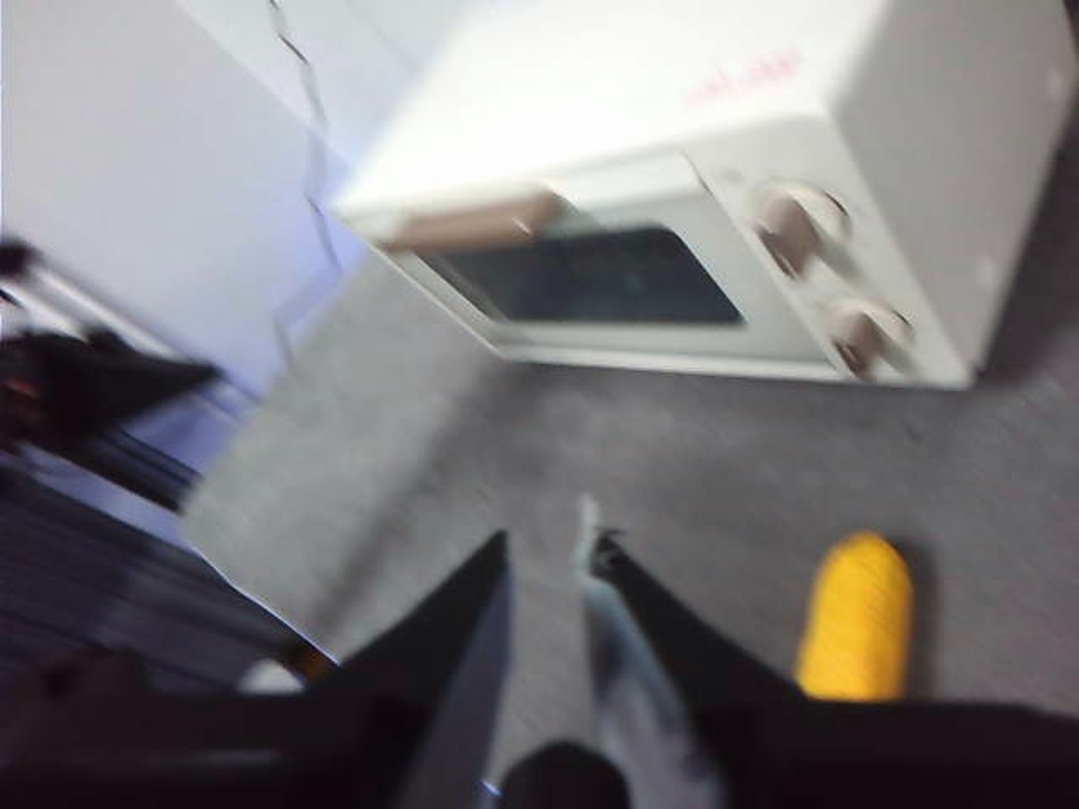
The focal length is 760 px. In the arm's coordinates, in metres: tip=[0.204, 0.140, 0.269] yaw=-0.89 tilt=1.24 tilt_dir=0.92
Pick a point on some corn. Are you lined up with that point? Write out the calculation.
Corn: at (857, 614)
Going straight down, the gripper lands: below the image
Error right in the image ≈ 0.010 m
Error up in the image ≈ 0.091 m
Image right, in the arm's axes = (cos(yaw), sin(yaw)) = (cos(-0.89), sin(-0.89)) = (0.629, -0.777)
Image up, in the arm's axes = (-sin(yaw), cos(yaw)) = (0.777, 0.629)
Move = error right · image right + error up · image up = 0.010 · (0.629, -0.777) + 0.091 · (0.777, 0.629) = (0.077, 0.049) m
Target = tip + move = (0.204, 0.140) + (0.077, 0.049) = (0.281, 0.189) m
Distance to move = √(0.077² + 0.049²) = 0.091 m
Lined up (within 0.02 m)? 0.091 ≥ 0.02, so no
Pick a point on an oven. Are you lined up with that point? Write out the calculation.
Oven: at (708, 201)
Going straight down, the gripper lands: below the image
Error right in the image ≈ 0.027 m
Error up in the image ≈ 0.206 m
Image right, in the arm's axes = (cos(yaw), sin(yaw)) = (cos(-0.89), sin(-0.89)) = (0.629, -0.777)
Image up, in the arm's axes = (-sin(yaw), cos(yaw)) = (0.777, 0.629)
Move = error right · image right + error up · image up = 0.027 · (0.629, -0.777) + 0.206 · (0.777, 0.629) = (0.177, 0.109) m
Target = tip + move = (0.204, 0.140) + (0.177, 0.109) = (0.381, 0.249) m
Distance to move = √(0.177² + 0.109²) = 0.208 m
Lined up (within 0.02 m)? 0.208 ≥ 0.02, so no
